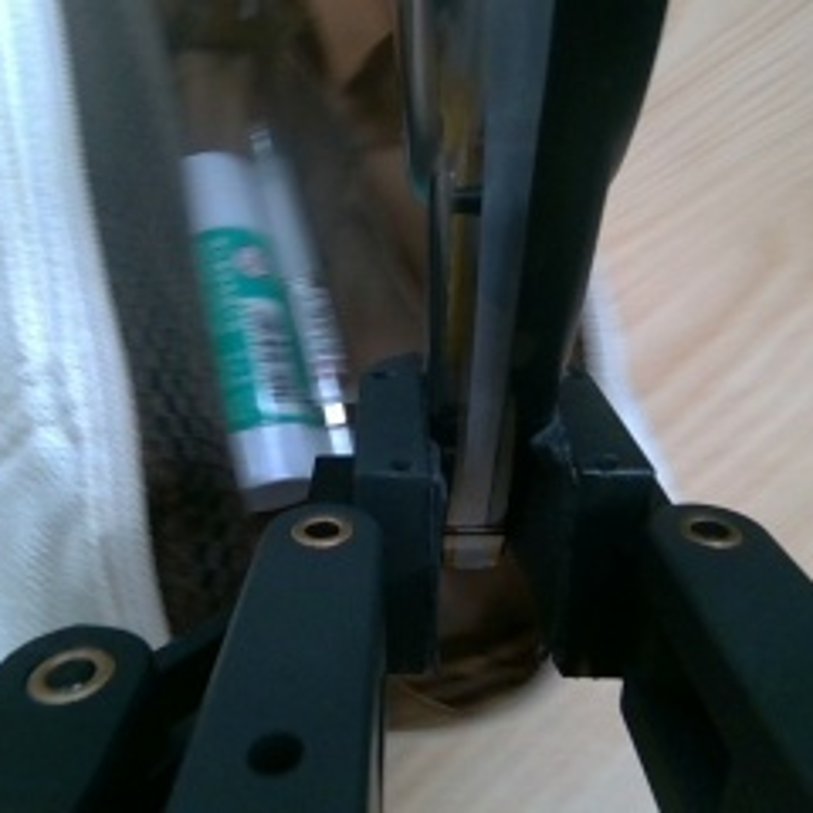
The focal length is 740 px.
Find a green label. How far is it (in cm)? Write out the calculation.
Position in the image: (245, 293)
Edges: (215, 340), (294, 320)
Apparent span = sqrt((294 - 215)^2 + (340 - 320)^2) = 81 px
True span ≈ 2.0 cm
Distance = focal length * true span / apparent span = 740 * 2.0 / 81 = 18.3 cm
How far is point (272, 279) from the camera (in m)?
0.193
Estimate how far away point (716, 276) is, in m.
0.256
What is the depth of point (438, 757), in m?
0.176
